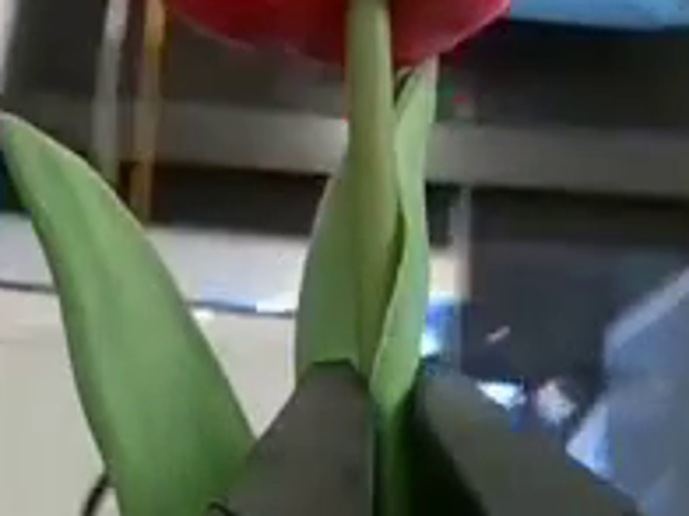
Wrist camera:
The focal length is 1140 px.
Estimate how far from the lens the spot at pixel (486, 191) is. roughly 141.6 in
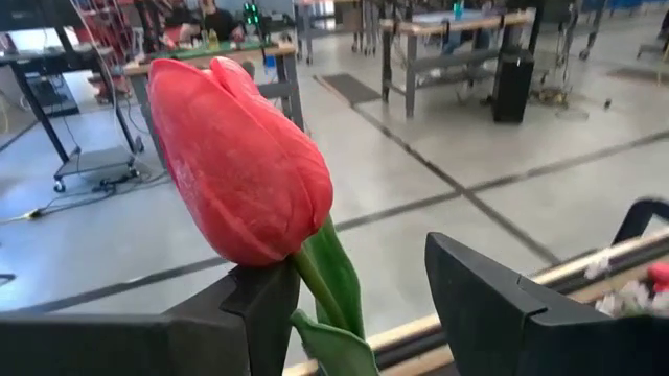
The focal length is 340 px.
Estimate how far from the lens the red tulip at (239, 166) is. roughly 3.0 in
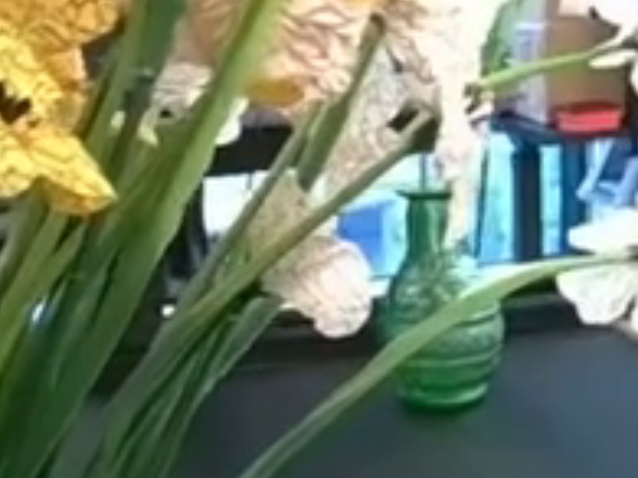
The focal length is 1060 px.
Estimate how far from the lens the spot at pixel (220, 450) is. roughly 23.4 in
